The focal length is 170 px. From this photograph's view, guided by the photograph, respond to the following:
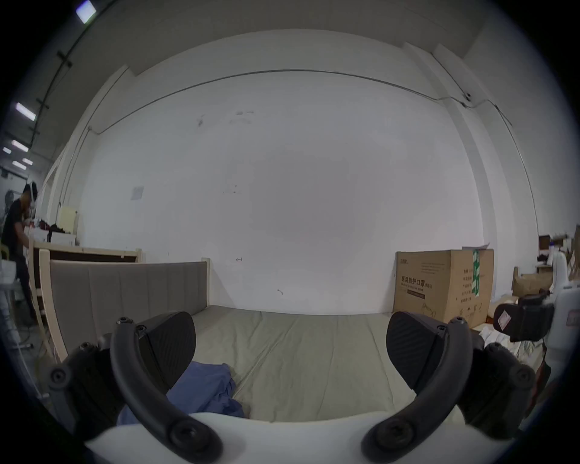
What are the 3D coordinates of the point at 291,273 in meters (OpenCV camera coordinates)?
(0.009, 0.301, 1.246)

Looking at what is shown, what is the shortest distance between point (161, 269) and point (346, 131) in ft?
5.808

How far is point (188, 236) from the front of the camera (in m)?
1.322

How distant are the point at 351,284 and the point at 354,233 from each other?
38.8cm

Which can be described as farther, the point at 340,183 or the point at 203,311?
the point at 340,183

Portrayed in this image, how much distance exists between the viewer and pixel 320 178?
132.6cm

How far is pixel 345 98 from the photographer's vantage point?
1.434m

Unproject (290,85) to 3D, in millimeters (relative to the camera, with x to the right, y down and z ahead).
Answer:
(7, -1697, 1502)

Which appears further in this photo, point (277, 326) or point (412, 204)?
point (412, 204)

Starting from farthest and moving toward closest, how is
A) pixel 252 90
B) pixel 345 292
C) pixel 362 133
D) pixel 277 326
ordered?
1. pixel 252 90
2. pixel 362 133
3. pixel 345 292
4. pixel 277 326

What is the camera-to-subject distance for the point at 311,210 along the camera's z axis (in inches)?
51.06

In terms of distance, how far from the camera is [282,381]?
442 mm

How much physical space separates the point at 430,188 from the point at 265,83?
6.971 feet

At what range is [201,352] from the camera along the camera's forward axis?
543 millimetres

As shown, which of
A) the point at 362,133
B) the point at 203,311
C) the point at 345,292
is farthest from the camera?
the point at 362,133

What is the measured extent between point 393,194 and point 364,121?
0.801 meters

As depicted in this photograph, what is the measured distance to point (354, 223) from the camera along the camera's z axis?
1.267m

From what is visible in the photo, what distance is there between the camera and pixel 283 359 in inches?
23.29

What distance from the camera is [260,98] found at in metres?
1.487

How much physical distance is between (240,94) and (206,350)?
2318 mm

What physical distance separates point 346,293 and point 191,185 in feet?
5.317

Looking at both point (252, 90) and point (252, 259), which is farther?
point (252, 90)

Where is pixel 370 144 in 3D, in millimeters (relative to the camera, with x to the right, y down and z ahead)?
(746, -819, 1344)
